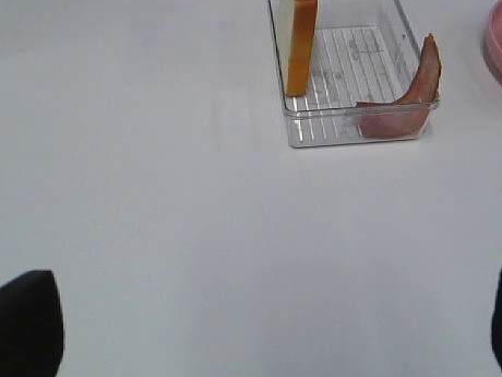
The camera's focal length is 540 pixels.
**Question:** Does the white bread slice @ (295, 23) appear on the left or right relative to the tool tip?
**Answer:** right

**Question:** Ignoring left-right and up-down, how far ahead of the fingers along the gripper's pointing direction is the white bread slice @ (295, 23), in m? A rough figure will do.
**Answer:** 0.38

